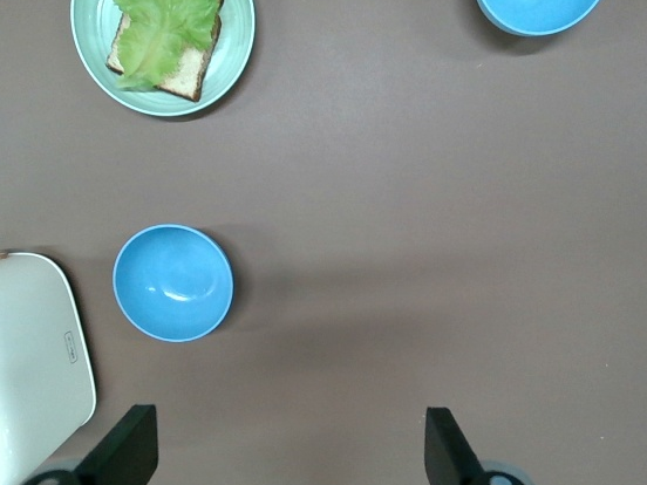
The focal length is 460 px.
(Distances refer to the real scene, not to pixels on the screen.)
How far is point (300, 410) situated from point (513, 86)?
46.5 centimetres

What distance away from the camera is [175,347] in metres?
0.571

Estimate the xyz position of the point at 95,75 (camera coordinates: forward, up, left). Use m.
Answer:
(0.484, 0.179, 0.245)

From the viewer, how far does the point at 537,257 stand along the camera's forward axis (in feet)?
1.760

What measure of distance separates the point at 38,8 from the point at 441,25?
446mm

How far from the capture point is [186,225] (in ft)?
1.776

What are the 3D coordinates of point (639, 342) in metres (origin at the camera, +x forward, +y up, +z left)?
(0.552, -0.123, -0.388)

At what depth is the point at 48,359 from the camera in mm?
498

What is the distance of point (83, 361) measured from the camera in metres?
0.561

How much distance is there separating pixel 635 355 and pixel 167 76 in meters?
0.639

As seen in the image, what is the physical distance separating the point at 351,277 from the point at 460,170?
17.7 centimetres

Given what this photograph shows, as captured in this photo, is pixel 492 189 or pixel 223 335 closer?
pixel 492 189

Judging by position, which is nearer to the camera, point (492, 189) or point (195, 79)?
point (195, 79)

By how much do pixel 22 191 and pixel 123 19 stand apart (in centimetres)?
23.8

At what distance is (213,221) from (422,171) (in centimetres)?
25.1

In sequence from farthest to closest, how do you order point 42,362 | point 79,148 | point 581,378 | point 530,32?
point 581,378, point 79,148, point 42,362, point 530,32

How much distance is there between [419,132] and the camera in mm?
514

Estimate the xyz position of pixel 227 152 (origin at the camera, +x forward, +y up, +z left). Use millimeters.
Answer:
(525, 103, 110)

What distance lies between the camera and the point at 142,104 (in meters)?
0.490

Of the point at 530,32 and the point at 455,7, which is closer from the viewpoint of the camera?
the point at 530,32

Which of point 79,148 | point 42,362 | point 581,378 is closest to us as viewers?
point 42,362

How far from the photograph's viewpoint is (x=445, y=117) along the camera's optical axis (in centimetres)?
51.1

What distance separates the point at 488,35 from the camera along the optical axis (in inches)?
19.43
